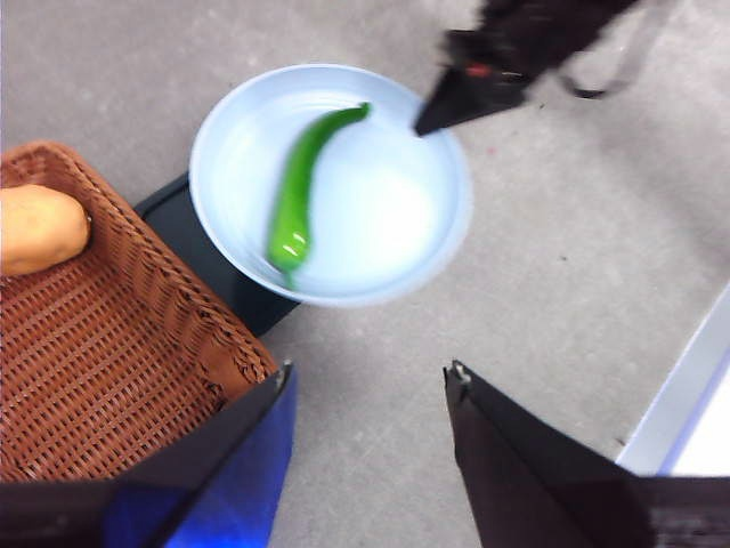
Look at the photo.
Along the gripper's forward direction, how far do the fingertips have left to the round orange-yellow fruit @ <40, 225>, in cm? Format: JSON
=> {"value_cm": 25.5}
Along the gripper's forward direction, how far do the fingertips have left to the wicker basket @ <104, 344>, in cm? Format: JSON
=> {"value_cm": 23.8}
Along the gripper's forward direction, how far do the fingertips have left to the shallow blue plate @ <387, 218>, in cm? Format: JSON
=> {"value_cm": 22.6}
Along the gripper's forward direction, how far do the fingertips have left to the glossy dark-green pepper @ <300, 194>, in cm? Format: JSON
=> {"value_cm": 21.5}
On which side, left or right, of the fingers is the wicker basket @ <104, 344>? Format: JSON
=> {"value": "left"}
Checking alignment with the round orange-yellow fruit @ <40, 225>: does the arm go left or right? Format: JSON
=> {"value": "left"}
